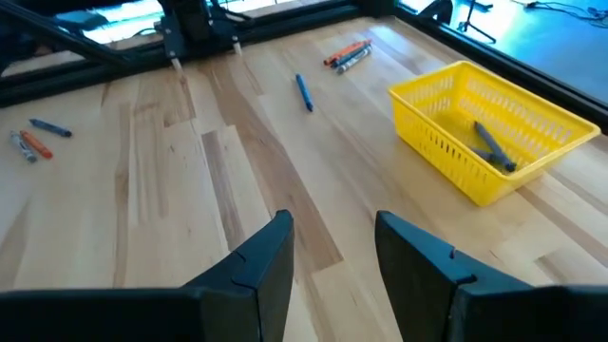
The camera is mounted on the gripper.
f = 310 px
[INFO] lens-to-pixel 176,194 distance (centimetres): 32
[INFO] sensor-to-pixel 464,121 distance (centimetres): 36
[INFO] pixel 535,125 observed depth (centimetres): 30
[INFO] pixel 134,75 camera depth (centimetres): 52
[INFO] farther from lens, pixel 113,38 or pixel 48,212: pixel 113,38
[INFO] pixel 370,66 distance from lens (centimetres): 47
